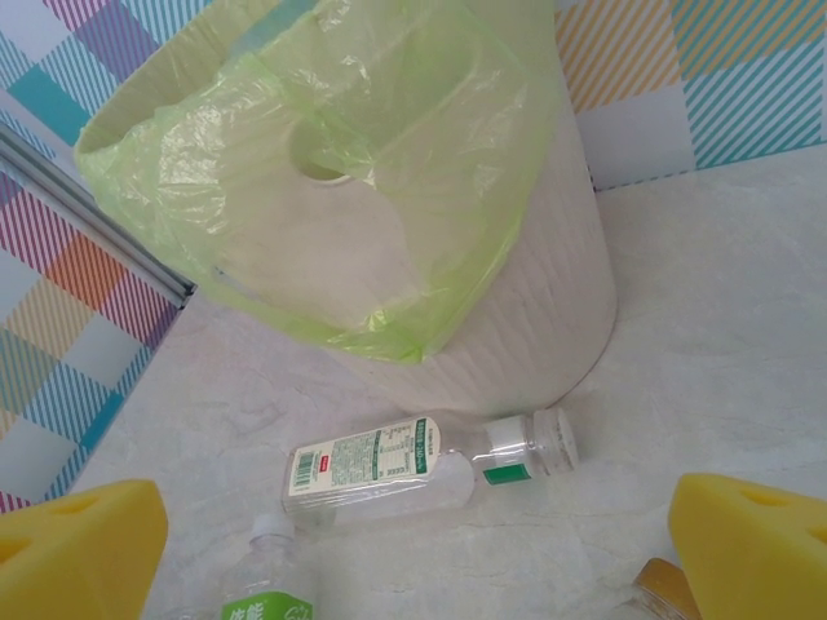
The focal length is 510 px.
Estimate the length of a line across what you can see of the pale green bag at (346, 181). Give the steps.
True size ≈ 19.9 cm
Edges: (88, 181), (534, 181)
Apparent size = 534 - 88 = 446 px
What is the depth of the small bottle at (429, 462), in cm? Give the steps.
True size ≈ 20.1 cm
Edges: (285, 486), (573, 439)
Apparent size = sqrt((573 - 285)^2 + (486 - 439)^2) = 292 px
Distance = focal length * true size / apparent size = 510 * 20.1 / 292 = 35.1 cm
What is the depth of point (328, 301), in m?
0.256
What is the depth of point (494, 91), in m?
0.202
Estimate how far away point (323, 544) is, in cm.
39.6
